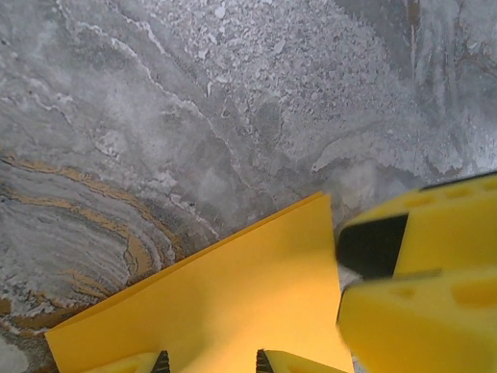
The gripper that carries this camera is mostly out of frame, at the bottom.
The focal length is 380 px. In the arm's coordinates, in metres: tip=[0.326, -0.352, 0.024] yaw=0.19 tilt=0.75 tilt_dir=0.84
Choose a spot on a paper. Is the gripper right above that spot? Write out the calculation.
Paper: pixel (260, 290)
Spot straight below the gripper: (191, 360)
Error right in the image ≈ 0.026 m
Error up in the image ≈ 0.016 m
Image right, in the arm's axes = (cos(yaw), sin(yaw)) = (cos(0.19), sin(0.19)) = (0.982, 0.189)
Image up, in the arm's axes = (-sin(yaw), cos(yaw)) = (-0.189, 0.982)
Move = error right * image right + error up * image up = 0.026 * (0.982, 0.189) + 0.016 * (-0.189, 0.982) = (0.023, 0.021) m
Goal = tip + move = (0.326, -0.352) + (0.023, 0.021) = (0.349, -0.331) m
Distance to move = sqrt(0.023^2 + 0.021^2) = 0.031 m
Lined up (within 0.02 m)? 0.031 >= 0.02, so no
